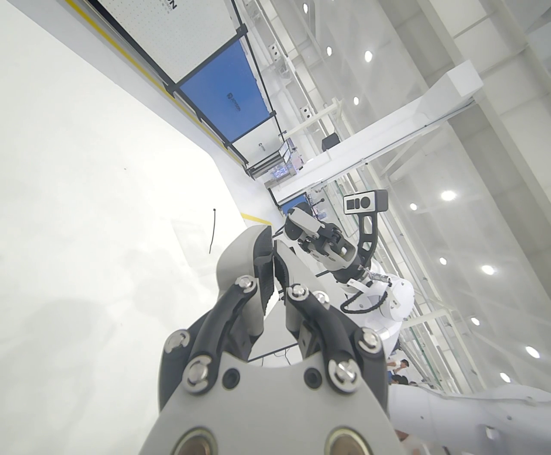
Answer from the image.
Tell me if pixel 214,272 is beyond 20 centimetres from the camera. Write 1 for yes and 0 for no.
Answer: 1
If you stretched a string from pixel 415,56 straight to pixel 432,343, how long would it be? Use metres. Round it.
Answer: 5.41 metres
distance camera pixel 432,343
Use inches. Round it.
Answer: 170 inches
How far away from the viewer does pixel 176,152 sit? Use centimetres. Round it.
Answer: 49 centimetres
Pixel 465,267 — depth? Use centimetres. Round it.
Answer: 335 centimetres
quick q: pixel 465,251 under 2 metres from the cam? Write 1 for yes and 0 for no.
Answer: 0
